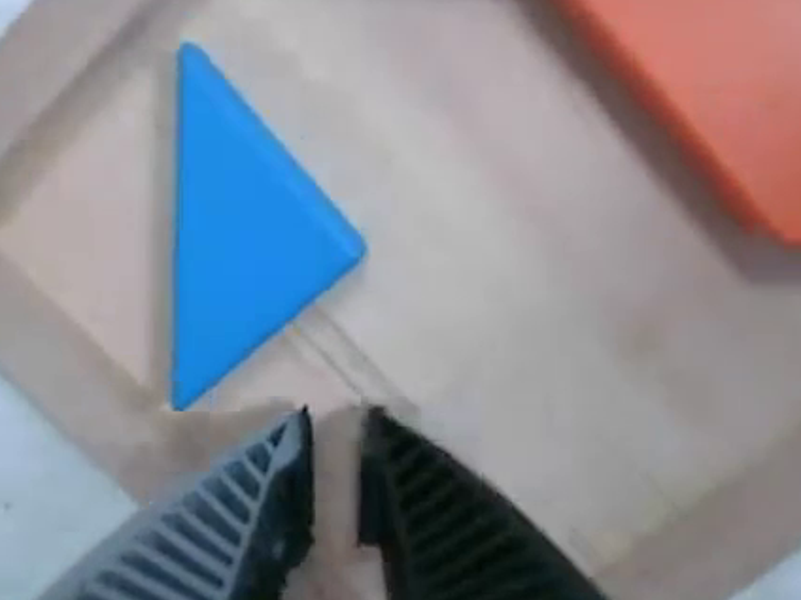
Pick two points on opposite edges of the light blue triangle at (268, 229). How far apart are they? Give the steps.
Physical size ≈ 2.5 cm
Opposite edges: (172, 226), (359, 232)
Size in the image = sqrt((359 - 172)^2 + (232 - 226)^2) = 187 px
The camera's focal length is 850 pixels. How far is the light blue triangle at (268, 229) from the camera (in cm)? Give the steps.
Depth = focal length * physical size / size in the image = 850 * 2.5 / 187 = 11.4 cm
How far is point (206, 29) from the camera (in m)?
0.111
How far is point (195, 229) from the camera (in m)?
0.112
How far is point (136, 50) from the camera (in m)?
0.112
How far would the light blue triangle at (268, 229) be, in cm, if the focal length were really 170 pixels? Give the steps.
Depth = focal length * physical size / size in the image = 170 * 2.5 / 187 = 2.3 cm
